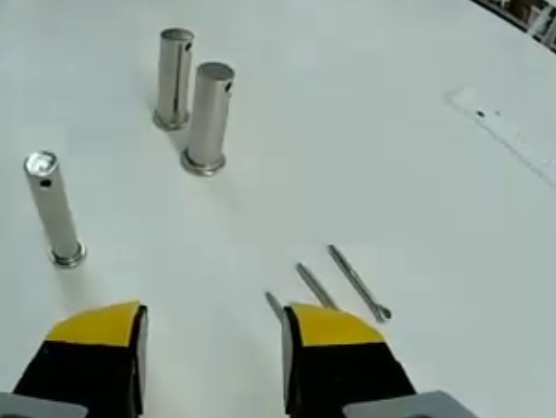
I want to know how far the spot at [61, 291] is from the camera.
Close to 0.155 meters.
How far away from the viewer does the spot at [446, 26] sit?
Somewhere near 0.552 meters.
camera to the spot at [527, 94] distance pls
Roughly 0.445 meters from the viewpoint.
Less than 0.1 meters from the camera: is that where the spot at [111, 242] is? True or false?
False
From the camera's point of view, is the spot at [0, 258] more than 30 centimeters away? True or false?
False
